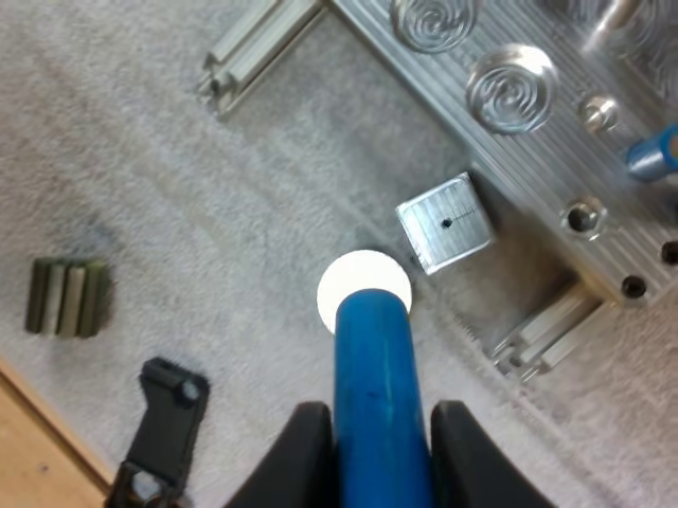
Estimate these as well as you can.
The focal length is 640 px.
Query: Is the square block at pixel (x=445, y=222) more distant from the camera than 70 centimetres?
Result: no
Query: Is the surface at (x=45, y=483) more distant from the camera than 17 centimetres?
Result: yes
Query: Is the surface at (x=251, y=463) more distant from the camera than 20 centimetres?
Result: yes
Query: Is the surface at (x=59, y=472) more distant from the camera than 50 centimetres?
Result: no
